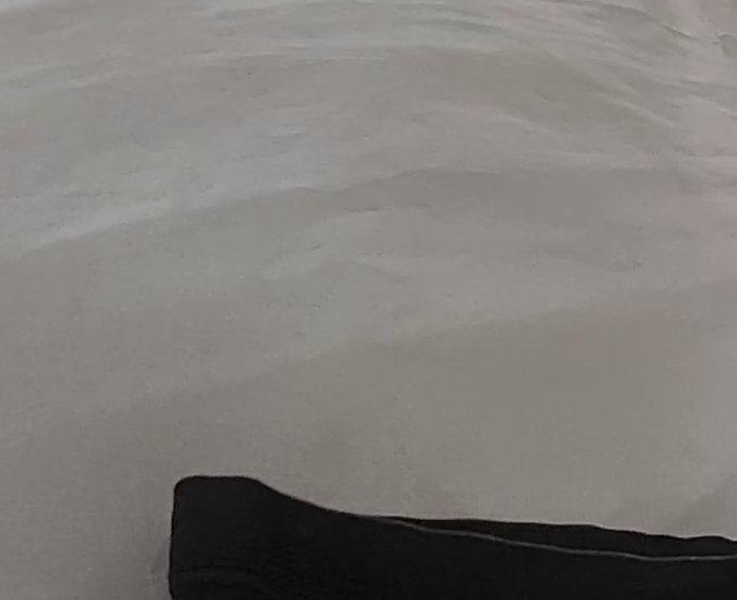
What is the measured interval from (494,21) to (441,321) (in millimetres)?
212

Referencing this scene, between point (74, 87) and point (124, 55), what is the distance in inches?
1.07

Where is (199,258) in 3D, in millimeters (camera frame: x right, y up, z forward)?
(-45, 12, 182)

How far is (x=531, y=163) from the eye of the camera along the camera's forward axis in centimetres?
25.0

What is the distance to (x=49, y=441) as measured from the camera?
0.138 meters

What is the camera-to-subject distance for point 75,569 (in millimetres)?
122

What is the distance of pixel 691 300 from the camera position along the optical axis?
0.752ft

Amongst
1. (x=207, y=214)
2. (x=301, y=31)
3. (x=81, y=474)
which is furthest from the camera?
(x=301, y=31)

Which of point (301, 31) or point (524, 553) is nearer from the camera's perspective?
point (524, 553)

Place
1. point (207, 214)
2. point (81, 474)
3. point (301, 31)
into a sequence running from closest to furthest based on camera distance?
point (81, 474), point (207, 214), point (301, 31)

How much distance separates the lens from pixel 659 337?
0.211 metres

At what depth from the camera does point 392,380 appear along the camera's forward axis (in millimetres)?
171

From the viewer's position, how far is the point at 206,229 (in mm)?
189

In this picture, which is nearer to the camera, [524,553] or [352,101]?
[524,553]

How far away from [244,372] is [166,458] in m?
0.030

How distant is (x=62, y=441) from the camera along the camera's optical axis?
139mm

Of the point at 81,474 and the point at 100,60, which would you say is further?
the point at 100,60

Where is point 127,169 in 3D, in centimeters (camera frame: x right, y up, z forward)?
(-7.2, 4.3, 19.9)

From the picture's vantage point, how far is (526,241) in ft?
0.722

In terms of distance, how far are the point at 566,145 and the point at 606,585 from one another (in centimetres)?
17.6

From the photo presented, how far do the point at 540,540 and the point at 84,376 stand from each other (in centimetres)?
11.7

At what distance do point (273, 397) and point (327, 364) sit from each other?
1.7 centimetres

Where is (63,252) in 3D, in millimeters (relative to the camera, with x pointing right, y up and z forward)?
(-82, 16, 173)
